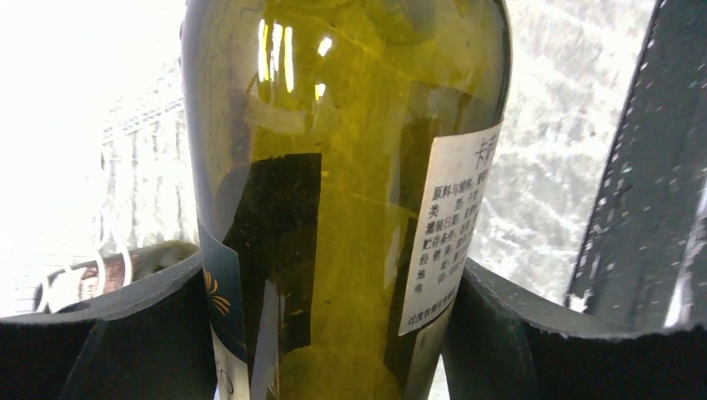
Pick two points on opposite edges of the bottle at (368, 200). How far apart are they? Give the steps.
True size: about 6.0 cm
Opposite edges: (197, 200), (480, 200)
Apparent size = 480 - 197 = 283 px
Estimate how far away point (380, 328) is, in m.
0.075
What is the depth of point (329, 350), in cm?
7.4
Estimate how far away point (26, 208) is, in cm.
54.6
